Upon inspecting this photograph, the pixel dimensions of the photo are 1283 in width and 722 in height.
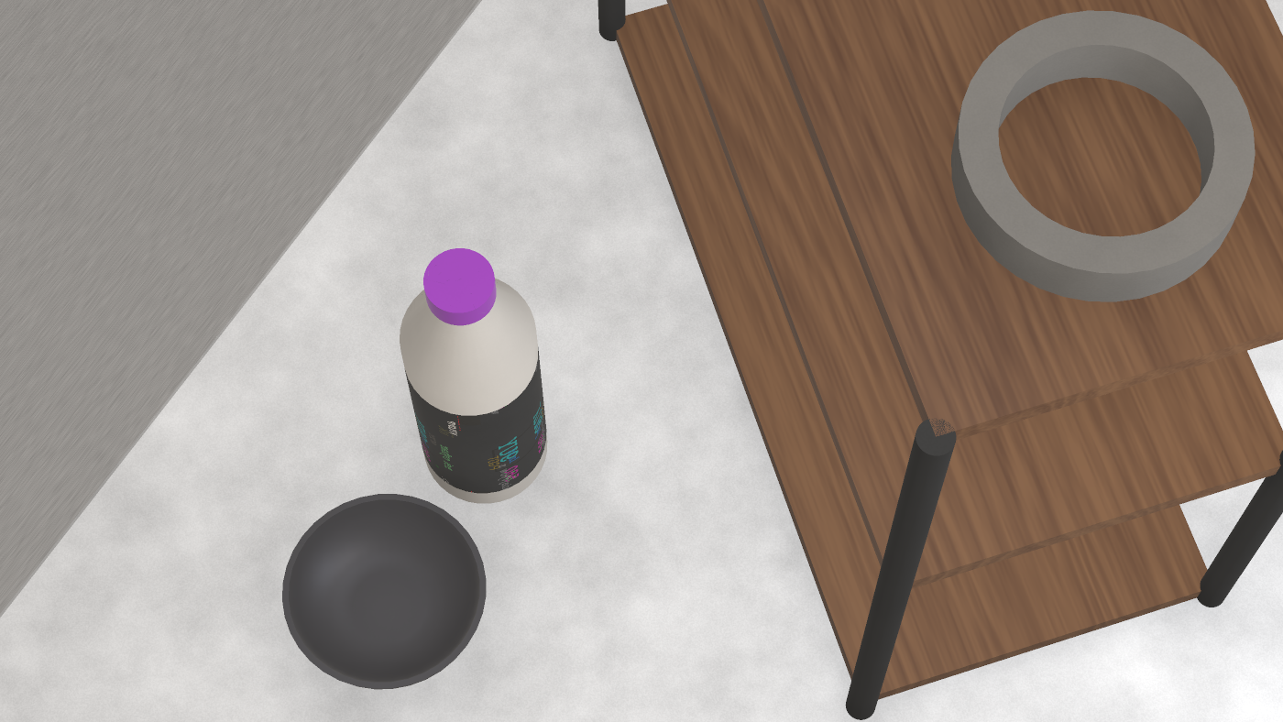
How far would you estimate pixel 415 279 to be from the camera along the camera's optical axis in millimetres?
1312

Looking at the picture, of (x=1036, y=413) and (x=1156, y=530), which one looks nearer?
(x=1036, y=413)

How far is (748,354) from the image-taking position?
4.213 ft

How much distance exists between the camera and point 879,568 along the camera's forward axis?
1.24m

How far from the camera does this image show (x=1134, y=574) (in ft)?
4.07

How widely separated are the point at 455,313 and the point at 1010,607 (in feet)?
1.04

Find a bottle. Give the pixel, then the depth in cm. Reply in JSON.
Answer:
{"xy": [475, 379], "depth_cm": 113.3}

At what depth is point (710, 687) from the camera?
4.035ft

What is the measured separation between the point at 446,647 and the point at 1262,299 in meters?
0.46

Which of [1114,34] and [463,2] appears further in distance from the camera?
[463,2]

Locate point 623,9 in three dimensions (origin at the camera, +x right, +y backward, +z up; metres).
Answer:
(-0.009, -1.341, 0.180)

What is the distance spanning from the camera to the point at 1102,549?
4.084 feet

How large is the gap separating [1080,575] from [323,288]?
0.40 m

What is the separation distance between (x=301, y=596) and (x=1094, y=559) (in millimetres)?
375

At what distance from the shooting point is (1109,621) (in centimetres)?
123.3

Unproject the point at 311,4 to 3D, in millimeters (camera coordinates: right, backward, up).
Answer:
(-271, -2148, 293)

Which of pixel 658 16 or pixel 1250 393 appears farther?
pixel 658 16

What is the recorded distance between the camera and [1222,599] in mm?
1236
